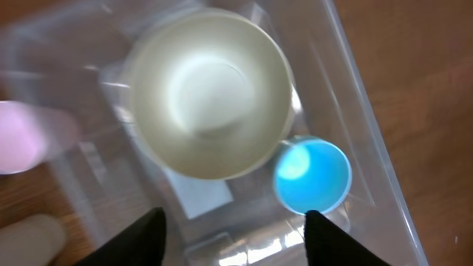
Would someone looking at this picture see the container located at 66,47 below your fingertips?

no

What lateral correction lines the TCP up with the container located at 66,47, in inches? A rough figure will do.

9 in left

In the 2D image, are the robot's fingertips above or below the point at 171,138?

below

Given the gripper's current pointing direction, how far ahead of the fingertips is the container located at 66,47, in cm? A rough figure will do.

roughly 27 cm

